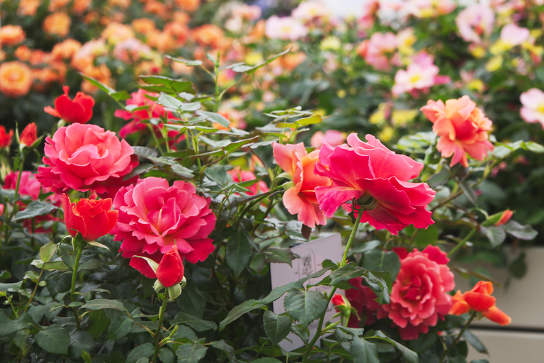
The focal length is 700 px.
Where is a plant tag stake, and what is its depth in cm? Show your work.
Location: (305, 270)
Endpoints: (284, 348), (319, 239)
Size in the image = √((319 - 284)² + (348 - 239)²) = 114 px
Actual size ≈ 11.3 cm
Depth = focal length × actual size / size in the image = 700 × 11.3 / 114 = 69.4 cm
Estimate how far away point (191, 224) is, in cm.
59.5
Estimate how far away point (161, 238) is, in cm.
57.7
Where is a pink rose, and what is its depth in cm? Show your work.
Location: (375, 183)
Endpoints: (319, 157), (430, 213)
Size in the image = √((430 - 319)² + (213 - 157)²) = 124 px
Actual size ≈ 9.7 cm
Depth = focal length × actual size / size in the image = 700 × 9.7 / 124 = 54.8 cm
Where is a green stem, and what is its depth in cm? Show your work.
Location: (74, 281)
Endpoints: (75, 237), (76, 328)
Size in the image = √((76 - 75)² + (328 - 237)²) = 91 px
Actual size ≈ 7.5 cm
Depth = focal length × actual size / size in the image = 700 × 7.5 / 91 = 57.7 cm
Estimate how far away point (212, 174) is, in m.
0.674
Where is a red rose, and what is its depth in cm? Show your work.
Location: (86, 160)
Endpoints: (43, 159), (137, 161)
Size in the image = √((137 - 43)² + (161 - 159)²) = 94 px
Actual size ≈ 8.3 cm
Depth = focal length × actual size / size in the image = 700 × 8.3 / 94 = 61.8 cm
